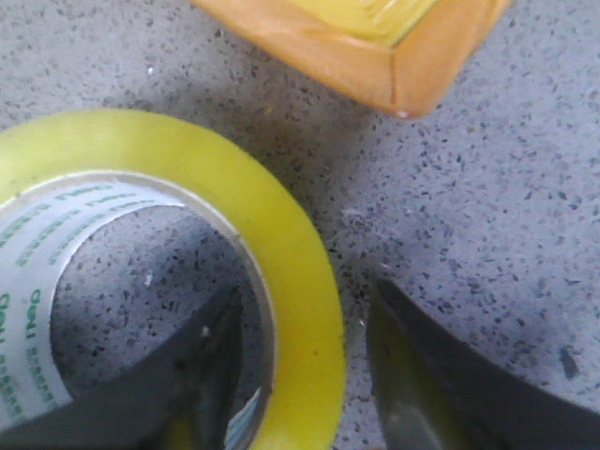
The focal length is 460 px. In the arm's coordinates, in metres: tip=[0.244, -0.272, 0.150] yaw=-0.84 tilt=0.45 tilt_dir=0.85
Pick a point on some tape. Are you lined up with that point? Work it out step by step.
Tape: at (80, 169)
Spot straight below the gripper: (298, 337)
Offset right in the picture ~ -0.047 m
Offset up in the picture ~ 0.037 m
Picture right, in the arm's axes = (cos(yaw), sin(yaw)) = (cos(-0.84), sin(-0.84)) = (0.667, -0.745)
Picture up, in the arm's axes = (-sin(yaw), cos(yaw)) = (0.745, 0.667)
Move = offset right * picture right + offset up * picture up = -0.047 * (0.667, -0.745) + 0.037 * (0.745, 0.667) = (-0.004, 0.060) m
New position = tip + move = (0.244, -0.272) + (-0.004, 0.060) = (0.240, -0.212) m
Distance to move = sqrt((-0.004)**2 + 0.060**2) = 0.060 m
Lined up (within 0.02 m)? 0.060 >= 0.02, so no
